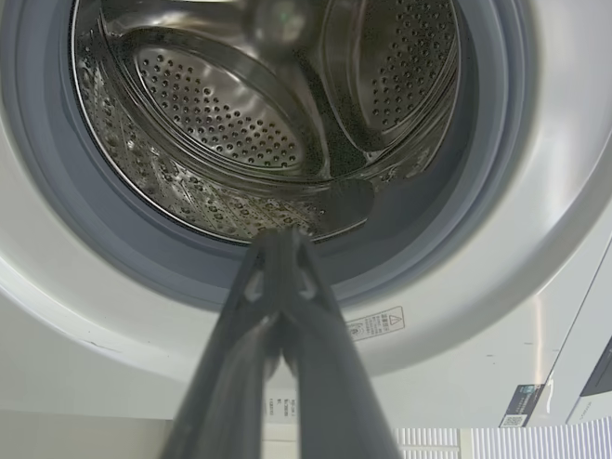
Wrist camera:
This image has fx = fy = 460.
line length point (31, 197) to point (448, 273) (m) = 0.324
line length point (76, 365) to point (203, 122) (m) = 0.406
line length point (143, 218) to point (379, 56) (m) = 0.415
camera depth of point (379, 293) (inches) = 14.8
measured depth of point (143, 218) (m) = 0.393
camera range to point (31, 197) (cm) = 33.3
